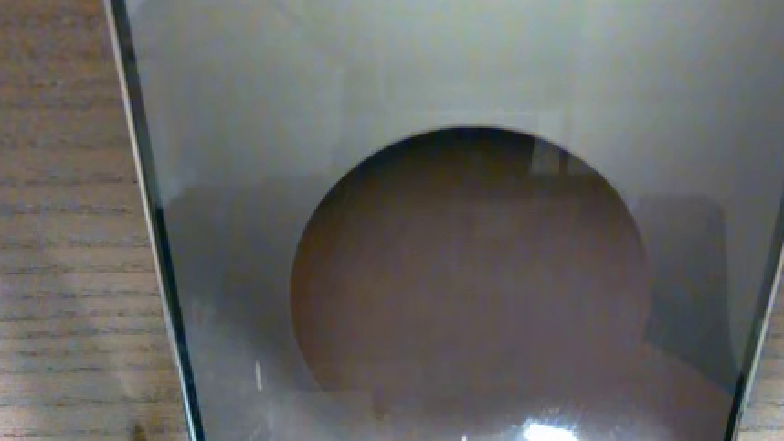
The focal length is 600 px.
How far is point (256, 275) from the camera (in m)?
0.08
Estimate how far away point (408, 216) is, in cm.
7.6
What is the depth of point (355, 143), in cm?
7.2
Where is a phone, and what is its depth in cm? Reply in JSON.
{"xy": [472, 147], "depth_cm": 7.3}
